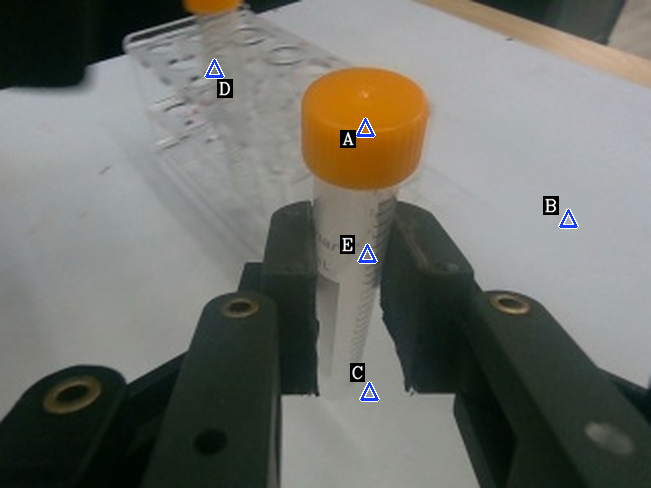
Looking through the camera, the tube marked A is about 2.2 inches away.
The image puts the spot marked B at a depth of 9.8 inches.
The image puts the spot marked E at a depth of 3.3 inches.
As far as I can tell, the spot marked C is 7.1 inches from the camera.
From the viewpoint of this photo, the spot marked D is 7.1 inches away.
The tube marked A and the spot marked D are 5.7 inches apart.
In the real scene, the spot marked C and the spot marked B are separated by 6.1 inches, point to point.
